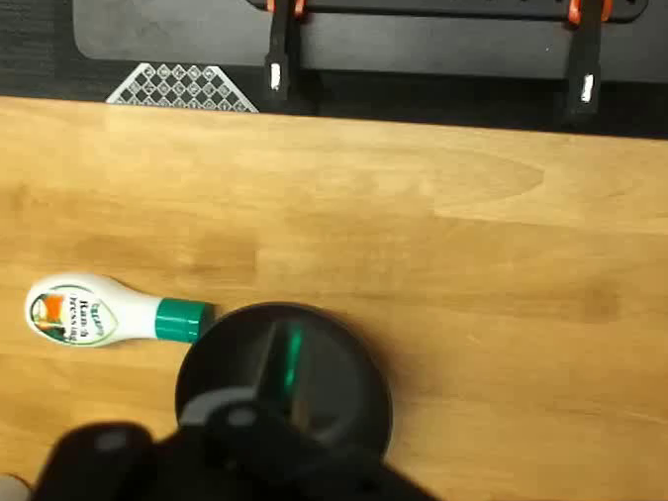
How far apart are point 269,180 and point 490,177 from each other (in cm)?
17.8

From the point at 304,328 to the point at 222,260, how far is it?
0.092 meters

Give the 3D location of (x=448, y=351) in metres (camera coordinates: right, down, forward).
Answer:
(0.095, 0.084, 0.592)

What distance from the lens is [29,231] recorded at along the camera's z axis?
640mm

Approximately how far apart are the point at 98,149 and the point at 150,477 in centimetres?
55.2

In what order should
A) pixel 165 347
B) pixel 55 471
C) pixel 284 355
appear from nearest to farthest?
1. pixel 55 471
2. pixel 284 355
3. pixel 165 347

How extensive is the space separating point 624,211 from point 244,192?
0.302 meters

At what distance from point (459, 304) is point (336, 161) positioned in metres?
0.152

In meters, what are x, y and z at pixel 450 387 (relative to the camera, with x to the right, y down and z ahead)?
(0.097, 0.114, 0.595)

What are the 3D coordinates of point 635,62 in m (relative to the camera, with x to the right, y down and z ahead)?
(0.239, -0.148, 0.568)

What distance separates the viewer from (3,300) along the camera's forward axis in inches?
25.77

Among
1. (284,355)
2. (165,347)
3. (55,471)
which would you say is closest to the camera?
(55,471)

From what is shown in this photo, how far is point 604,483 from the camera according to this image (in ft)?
1.916

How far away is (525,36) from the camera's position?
0.571 m

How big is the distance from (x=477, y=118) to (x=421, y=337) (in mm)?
718

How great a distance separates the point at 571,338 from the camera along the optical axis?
1.880 ft

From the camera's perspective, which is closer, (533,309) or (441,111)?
(533,309)

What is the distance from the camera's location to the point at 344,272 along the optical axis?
1.961ft

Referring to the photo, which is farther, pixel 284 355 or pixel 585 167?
pixel 585 167

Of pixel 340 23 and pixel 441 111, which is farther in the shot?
pixel 441 111

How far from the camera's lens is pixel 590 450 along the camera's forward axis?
0.582 m

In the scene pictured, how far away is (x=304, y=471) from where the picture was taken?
96 mm

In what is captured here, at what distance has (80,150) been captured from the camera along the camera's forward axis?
622 millimetres
